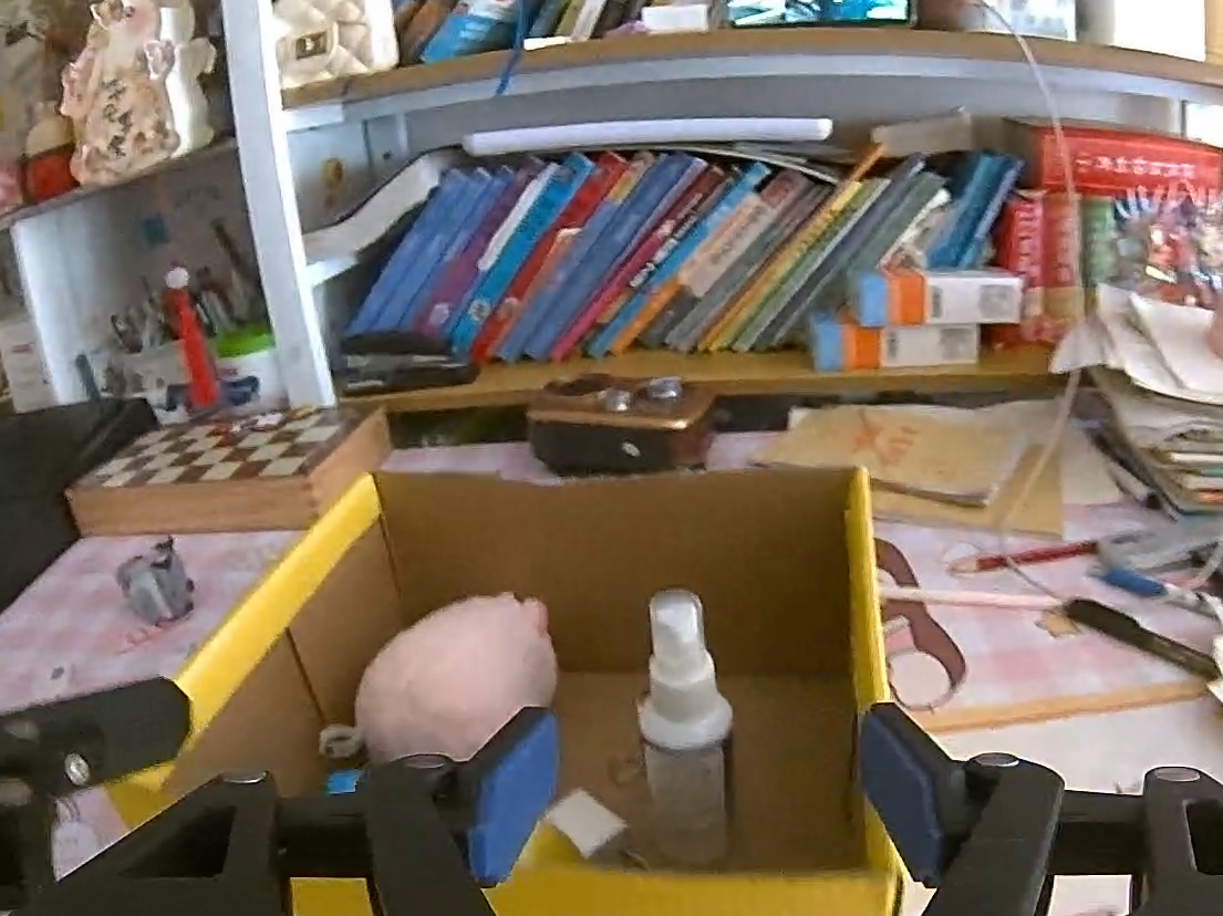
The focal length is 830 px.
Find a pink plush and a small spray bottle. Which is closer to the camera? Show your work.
Pink plush: pixel (453, 676), depth ~ 31.9 cm
Small spray bottle: pixel (686, 720), depth ~ 27.2 cm
Depths: 27.2 < 31.9
Answer: small spray bottle
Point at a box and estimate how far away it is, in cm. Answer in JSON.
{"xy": [773, 545], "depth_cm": 37.2}
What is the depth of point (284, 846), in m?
0.073
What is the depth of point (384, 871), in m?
0.067
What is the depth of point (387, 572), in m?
0.397
